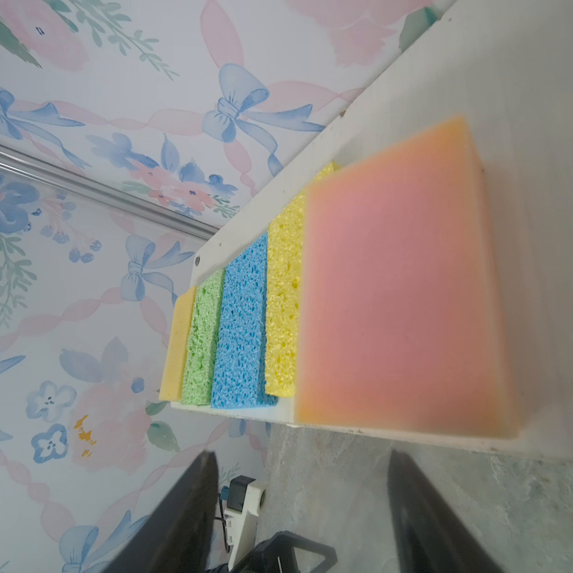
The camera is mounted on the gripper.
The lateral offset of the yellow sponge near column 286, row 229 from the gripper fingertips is 0.9 centimeters left.
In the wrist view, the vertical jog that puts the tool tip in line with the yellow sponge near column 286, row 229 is 1.9 centimeters up.
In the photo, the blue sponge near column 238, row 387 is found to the left of the gripper.
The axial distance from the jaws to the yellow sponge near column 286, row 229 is 15.9 centimeters.
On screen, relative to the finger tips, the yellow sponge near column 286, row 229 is higher.
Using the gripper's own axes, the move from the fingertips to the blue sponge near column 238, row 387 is 4.3 centimeters left, 7.7 centimeters down and 11.6 centimeters forward.
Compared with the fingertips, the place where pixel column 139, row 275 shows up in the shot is higher.
